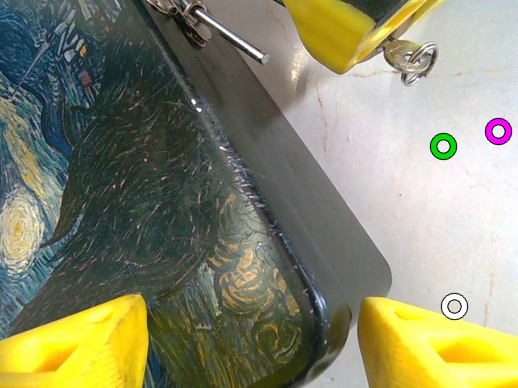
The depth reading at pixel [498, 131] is 5 inches.
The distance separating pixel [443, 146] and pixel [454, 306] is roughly 2 inches.
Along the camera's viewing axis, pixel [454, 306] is 5 inches out.
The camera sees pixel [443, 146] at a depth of 5 inches.
